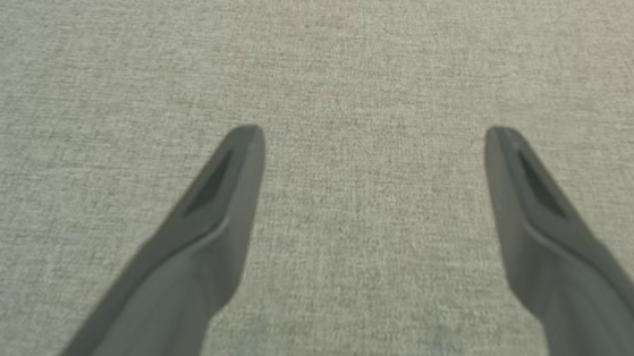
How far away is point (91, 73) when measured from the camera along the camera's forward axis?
19.2cm

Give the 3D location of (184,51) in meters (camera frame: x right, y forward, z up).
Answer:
(-0.047, 0.199, 0.045)

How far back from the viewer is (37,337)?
0.139 m

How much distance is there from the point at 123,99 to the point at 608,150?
15.8 centimetres

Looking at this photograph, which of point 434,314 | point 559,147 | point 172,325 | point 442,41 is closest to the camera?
point 172,325

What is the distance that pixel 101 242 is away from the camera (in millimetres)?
153

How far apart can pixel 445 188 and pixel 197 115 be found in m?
0.081

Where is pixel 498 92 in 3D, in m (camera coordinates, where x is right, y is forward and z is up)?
(0.063, 0.188, 0.029)

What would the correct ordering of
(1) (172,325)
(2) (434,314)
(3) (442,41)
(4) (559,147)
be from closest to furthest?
(1) (172,325), (2) (434,314), (4) (559,147), (3) (442,41)

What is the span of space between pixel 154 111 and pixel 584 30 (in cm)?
16.6

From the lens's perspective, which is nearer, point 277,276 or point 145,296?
point 145,296

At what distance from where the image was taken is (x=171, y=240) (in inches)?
3.24

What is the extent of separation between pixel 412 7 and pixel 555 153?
0.085 meters

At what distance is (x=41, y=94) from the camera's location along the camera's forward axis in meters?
0.185

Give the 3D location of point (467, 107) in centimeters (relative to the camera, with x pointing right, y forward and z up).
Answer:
(5.1, 18.3, 2.4)

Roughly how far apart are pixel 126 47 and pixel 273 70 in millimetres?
54

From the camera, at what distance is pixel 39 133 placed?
0.175 meters

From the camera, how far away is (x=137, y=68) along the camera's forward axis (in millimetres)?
192

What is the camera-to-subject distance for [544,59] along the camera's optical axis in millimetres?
199

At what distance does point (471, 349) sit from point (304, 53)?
0.373 ft

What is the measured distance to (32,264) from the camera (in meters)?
0.149

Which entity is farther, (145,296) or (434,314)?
(434,314)

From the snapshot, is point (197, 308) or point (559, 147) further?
point (559, 147)
